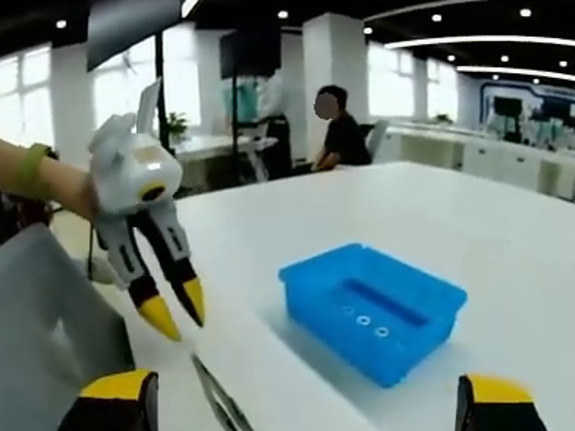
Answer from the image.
| measured distance the tweezers located at (223,403) to point (408,74) | 610 cm |
| measured distance the container located at (373,311) to point (436,66) | 620 cm |
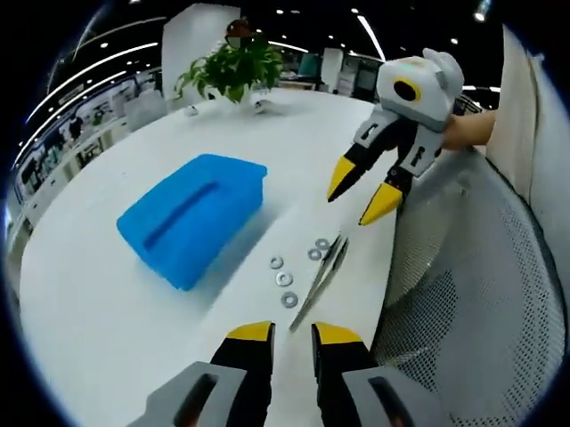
| measured distance point (346,92) to the container located at (191,219) | 585 cm |
| measured distance point (395,322) to point (139,277) | 30 cm |
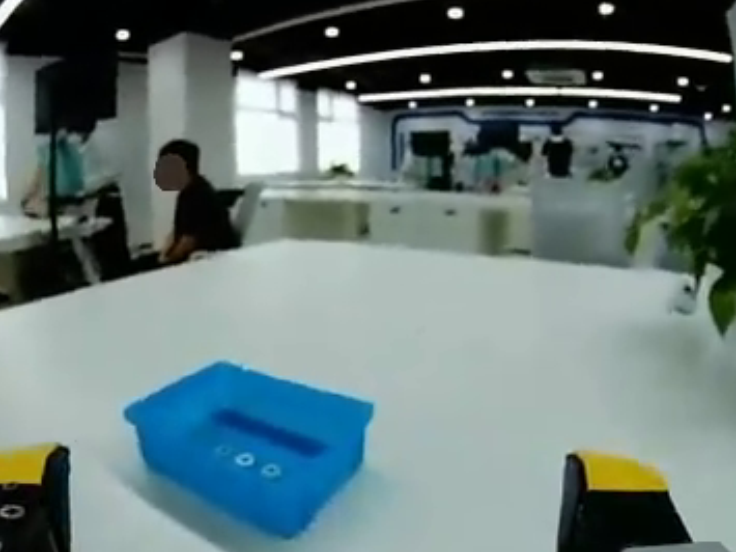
| measured distance point (266,451) to point (421,501) | 14 cm |
| measured distance point (529,530) to the container located at (249,443) | 24 cm |
